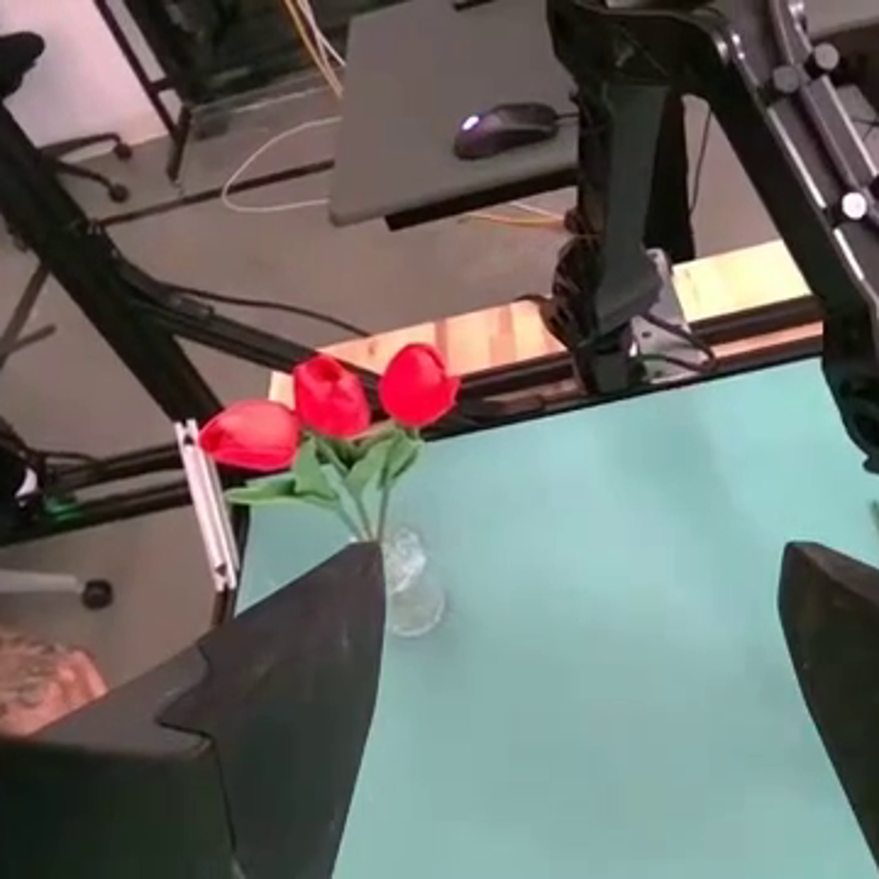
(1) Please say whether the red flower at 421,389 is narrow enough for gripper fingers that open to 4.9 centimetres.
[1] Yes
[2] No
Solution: 1
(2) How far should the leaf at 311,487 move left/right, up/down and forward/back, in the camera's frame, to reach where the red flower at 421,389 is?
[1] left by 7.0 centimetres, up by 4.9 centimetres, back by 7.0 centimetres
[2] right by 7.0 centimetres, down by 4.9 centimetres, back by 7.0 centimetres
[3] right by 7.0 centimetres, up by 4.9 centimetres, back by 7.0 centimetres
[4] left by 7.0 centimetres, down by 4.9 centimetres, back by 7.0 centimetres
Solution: 3
